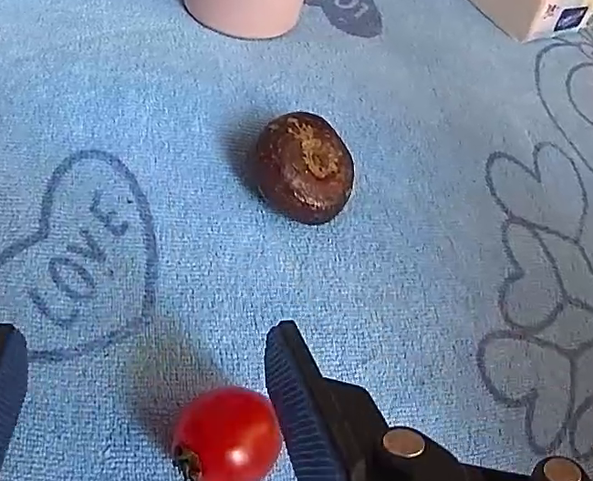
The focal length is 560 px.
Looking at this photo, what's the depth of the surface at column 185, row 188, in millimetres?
around 203 mm
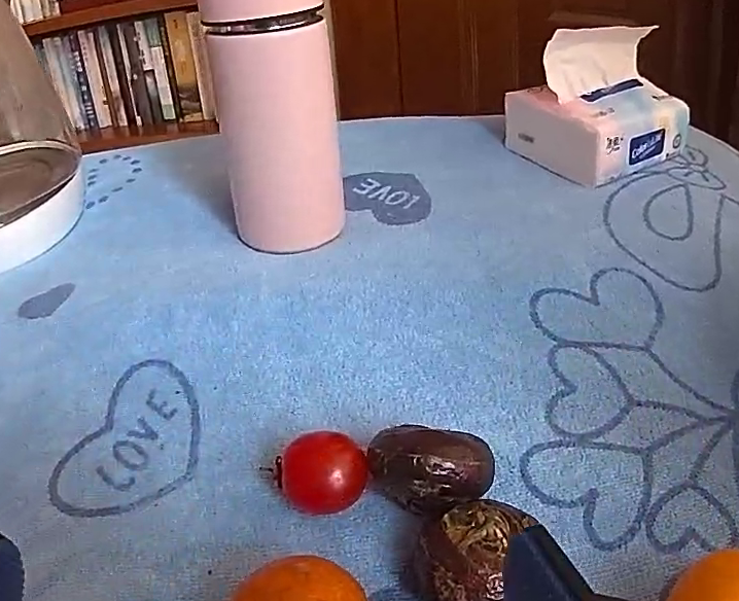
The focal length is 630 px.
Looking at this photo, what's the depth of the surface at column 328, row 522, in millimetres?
around 205 mm
